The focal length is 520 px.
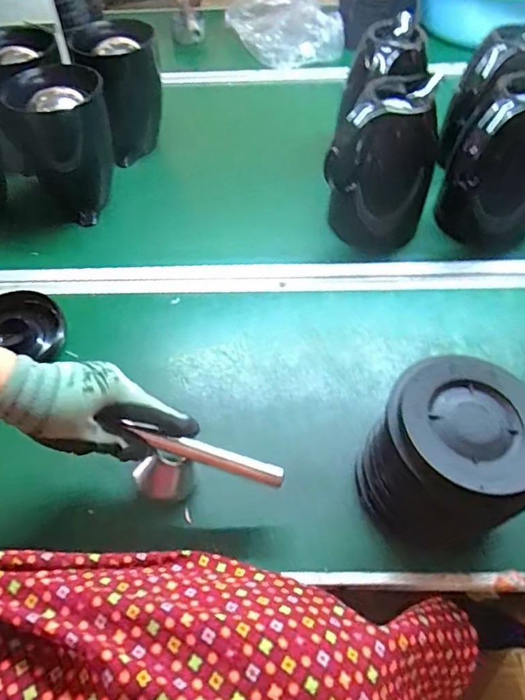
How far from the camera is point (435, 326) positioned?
2.092 ft

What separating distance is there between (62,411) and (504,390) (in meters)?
0.352

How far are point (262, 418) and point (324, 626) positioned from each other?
23.7cm

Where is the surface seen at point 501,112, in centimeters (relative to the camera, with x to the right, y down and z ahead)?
(27.0, -27.1, 57.6)

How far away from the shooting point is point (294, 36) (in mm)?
980

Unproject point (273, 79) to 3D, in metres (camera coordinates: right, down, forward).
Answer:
(0.021, -0.535, 0.962)

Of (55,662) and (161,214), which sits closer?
(55,662)

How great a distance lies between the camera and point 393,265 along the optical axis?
0.691m

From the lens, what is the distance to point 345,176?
65.0cm

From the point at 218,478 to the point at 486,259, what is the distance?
18.07 inches

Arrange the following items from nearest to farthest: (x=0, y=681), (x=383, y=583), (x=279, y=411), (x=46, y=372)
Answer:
(x=0, y=681), (x=46, y=372), (x=383, y=583), (x=279, y=411)

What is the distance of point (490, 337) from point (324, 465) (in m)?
0.263

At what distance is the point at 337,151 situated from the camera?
23.60 inches

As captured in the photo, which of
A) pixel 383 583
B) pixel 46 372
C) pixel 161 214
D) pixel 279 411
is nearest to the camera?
pixel 46 372

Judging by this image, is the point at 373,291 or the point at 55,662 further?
the point at 373,291

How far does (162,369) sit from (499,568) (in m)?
0.377

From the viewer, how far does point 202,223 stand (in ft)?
2.912

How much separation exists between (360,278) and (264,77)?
548mm

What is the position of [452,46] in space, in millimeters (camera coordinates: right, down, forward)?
(407, -653, 1062)

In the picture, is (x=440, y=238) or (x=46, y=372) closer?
(x=46, y=372)

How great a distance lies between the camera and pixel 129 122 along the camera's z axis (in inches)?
34.52

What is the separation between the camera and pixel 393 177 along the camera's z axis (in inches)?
28.79

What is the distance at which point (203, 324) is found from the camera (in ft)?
2.113
